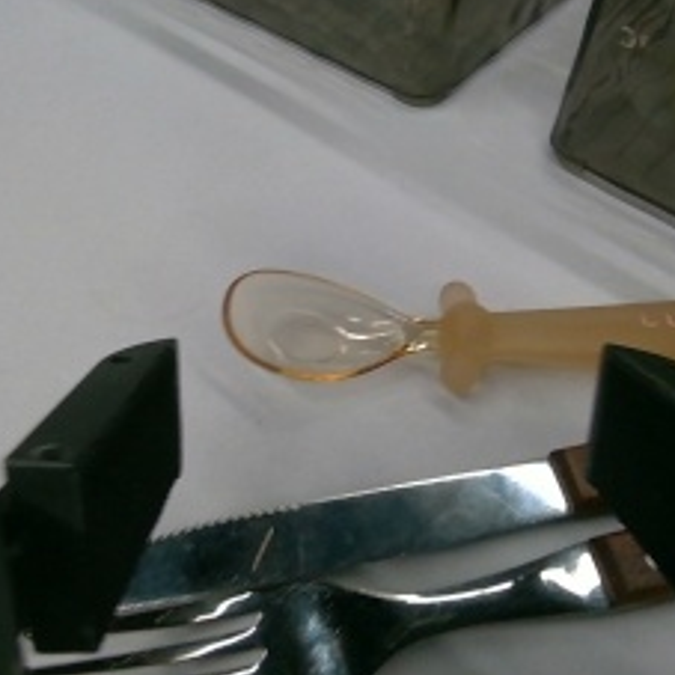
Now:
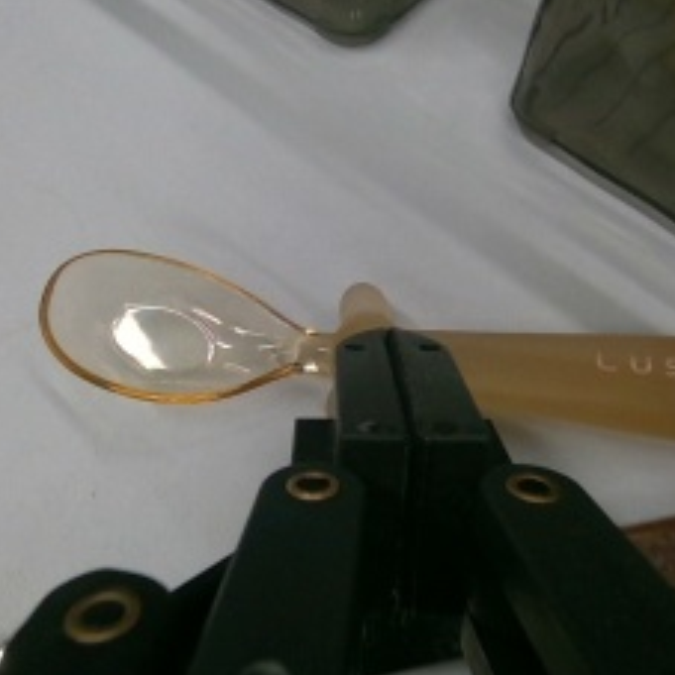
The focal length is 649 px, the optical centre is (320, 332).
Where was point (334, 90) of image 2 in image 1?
[412, 141]
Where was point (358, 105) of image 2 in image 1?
[432, 151]
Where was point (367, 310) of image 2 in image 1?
[462, 301]
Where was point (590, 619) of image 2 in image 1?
on the gripper
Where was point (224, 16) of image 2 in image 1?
[318, 89]
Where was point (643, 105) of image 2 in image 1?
[655, 138]
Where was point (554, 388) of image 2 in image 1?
[609, 341]
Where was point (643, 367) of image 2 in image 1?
out of view
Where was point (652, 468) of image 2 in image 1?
out of view
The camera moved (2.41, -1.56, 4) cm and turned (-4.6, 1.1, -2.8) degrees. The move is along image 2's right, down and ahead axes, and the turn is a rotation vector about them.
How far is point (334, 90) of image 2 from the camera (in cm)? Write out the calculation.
Same point in image 1: (412, 141)
Lens distortion: small
Corrected for the turn = (412, 141) rotated by (4.6, -1.1, 2.8) degrees = (412, 88)
Parallax in x = 412 − 334 = 78 px
Pixels from centre = 412 − 320 = 92 px
Depth = (focal length × move right − pixels from centre × move ahead) / parallax = (649 × 2.41 − 92 × 4) / 78 = (1564.09 − 368) / 78 = 1196.09 / 78 = 15.3 cm
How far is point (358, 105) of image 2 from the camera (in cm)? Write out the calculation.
Same point in image 1: (432, 151)
Lens distortion: small
Corrected for the turn = (432, 151) rotated by (4.6, -1.1, 2.8) degrees = (432, 100)
Parallax in x = 432 − 358 = 74 px
Pixels from centre = 432 − 320 = 112 px
Depth = (focal length × move right − pixels from centre × move ahead) / parallax = (649 × 2.41 − 112 × 4) / 74 = (1564.09 − 448) / 74 = 1116.09 / 74 = 15.1 cm
